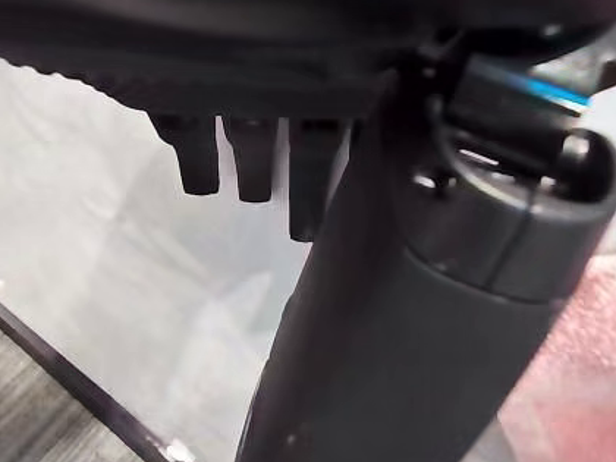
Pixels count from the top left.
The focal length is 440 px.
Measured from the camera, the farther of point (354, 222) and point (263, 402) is point (263, 402).
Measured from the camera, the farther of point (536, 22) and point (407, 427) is point (407, 427).
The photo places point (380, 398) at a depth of 0.065 m.
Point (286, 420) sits 0.079 m from the camera.
